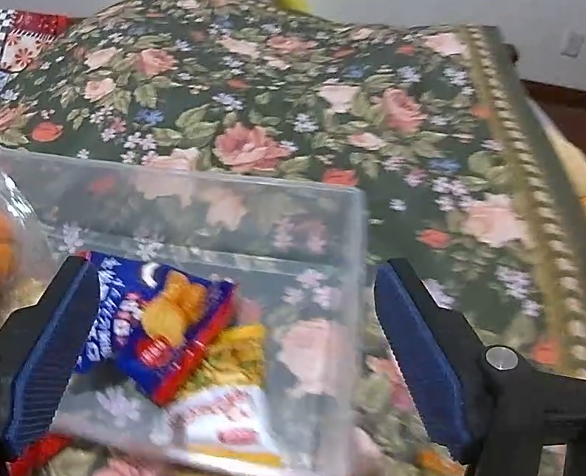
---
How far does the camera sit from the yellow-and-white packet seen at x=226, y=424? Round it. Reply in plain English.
Seen from the camera, the yellow-and-white packet seen at x=226, y=424 lies at a depth of 21 centimetres.
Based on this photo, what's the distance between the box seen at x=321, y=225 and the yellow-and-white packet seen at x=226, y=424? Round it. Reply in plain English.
The box seen at x=321, y=225 and the yellow-and-white packet seen at x=226, y=424 sit about 13 centimetres from each other.
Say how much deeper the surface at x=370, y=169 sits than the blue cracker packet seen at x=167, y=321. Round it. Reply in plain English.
The distance from the camera to the surface at x=370, y=169 exceeds that to the blue cracker packet seen at x=167, y=321 by 15 centimetres.
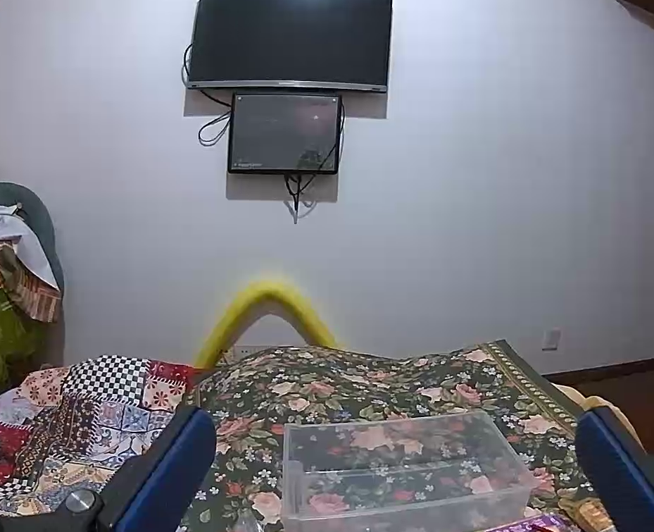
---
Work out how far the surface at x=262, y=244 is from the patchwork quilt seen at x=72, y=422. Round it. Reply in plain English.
The direct distance between the surface at x=262, y=244 and the patchwork quilt seen at x=72, y=422 works out to 95 centimetres.
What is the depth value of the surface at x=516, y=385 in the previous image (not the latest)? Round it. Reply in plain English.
The z-distance from the camera to the surface at x=516, y=385 in the previous image (not the latest) is 7 centimetres.
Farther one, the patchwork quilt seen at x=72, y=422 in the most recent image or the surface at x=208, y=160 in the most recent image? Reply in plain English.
When the patchwork quilt seen at x=72, y=422 in the most recent image and the surface at x=208, y=160 in the most recent image are compared by camera distance, the farther is the surface at x=208, y=160 in the most recent image.
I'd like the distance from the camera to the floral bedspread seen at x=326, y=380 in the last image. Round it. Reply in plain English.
Looking through the camera, the floral bedspread seen at x=326, y=380 in the last image is about 75 centimetres away.
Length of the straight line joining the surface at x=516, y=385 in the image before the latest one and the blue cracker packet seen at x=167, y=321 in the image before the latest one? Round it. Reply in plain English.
The actual distance between the surface at x=516, y=385 in the image before the latest one and the blue cracker packet seen at x=167, y=321 in the image before the latest one is close to 18 centimetres.
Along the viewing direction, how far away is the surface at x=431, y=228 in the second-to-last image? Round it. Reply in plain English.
The surface at x=431, y=228 in the second-to-last image is at a depth of 34 centimetres.
